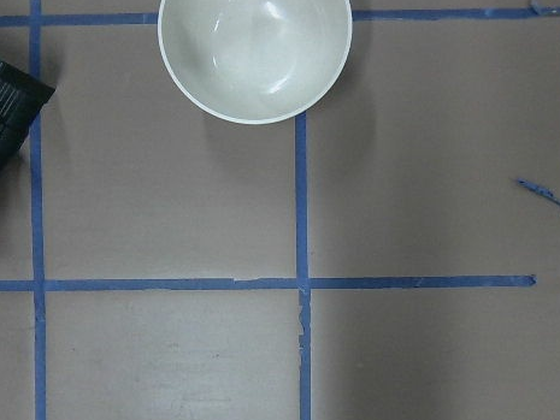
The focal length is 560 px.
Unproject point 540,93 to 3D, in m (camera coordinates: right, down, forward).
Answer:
(0.231, -0.104, 0.491)

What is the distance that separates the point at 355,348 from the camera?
494 mm

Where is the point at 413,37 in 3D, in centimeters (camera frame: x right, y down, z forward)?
(11.9, -15.3, 50.0)

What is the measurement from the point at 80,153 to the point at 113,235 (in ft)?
0.262

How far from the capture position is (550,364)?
0.482 metres

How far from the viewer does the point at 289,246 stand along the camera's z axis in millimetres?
501

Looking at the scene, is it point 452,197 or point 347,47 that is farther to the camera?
point 452,197

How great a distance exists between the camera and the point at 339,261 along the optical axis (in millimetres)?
498

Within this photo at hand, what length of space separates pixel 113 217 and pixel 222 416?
206mm

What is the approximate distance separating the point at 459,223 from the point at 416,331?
0.105 m

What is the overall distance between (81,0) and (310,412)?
0.424 metres

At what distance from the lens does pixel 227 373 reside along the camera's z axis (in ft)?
1.644

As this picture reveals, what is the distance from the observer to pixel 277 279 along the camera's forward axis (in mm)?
501

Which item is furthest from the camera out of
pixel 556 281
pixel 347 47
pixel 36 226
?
pixel 36 226

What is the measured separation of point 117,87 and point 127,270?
165 millimetres

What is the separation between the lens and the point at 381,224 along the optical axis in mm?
496

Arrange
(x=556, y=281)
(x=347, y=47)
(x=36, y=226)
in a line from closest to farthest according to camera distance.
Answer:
(x=347, y=47), (x=556, y=281), (x=36, y=226)

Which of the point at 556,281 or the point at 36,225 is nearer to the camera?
the point at 556,281

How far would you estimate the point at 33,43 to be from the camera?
1.717ft

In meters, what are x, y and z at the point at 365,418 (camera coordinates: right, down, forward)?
(0.077, 0.188, 0.491)

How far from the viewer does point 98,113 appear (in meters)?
0.517

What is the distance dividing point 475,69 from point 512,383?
283 mm

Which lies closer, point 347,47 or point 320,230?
point 347,47
